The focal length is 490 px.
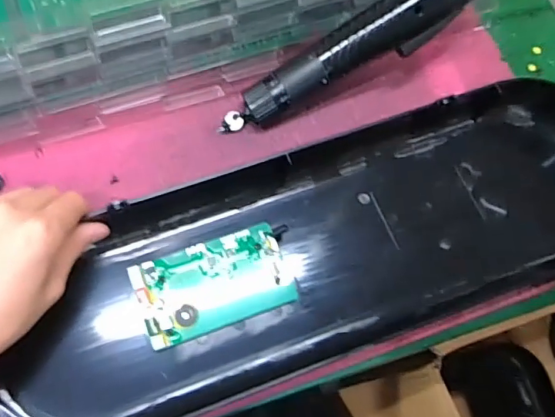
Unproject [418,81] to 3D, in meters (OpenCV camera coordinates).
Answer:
(0.116, -0.106, 0.436)

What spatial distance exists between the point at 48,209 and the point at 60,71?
0.412 ft

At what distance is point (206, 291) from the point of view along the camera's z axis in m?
0.334

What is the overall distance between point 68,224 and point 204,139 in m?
0.144

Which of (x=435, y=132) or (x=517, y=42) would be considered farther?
(x=517, y=42)

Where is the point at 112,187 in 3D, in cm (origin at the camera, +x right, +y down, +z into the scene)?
(-12.6, -1.5, 35.6)

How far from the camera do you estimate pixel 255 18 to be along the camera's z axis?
14.40 inches

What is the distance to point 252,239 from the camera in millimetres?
353

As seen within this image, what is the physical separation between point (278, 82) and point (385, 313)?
0.616 ft

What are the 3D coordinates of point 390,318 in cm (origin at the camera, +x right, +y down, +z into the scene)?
(7.8, 7.9, 35.2)

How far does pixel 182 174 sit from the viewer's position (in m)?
0.374

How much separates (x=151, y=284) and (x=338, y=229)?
14.3 centimetres

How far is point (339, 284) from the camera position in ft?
1.159

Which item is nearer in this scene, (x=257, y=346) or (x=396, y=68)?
(x=257, y=346)

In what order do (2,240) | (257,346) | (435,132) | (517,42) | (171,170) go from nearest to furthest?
(2,240) < (257,346) < (171,170) < (435,132) < (517,42)

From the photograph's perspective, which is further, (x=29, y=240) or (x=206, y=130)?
(x=206, y=130)

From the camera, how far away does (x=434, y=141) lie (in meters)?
0.408

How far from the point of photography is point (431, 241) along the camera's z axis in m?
0.380

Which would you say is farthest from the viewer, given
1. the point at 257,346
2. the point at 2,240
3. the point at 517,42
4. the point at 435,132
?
the point at 517,42

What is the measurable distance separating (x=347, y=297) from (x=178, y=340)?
0.123 metres

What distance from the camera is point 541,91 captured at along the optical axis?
40.5cm

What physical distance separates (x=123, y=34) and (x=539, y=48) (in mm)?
374

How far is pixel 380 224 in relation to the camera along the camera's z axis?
1.240 feet
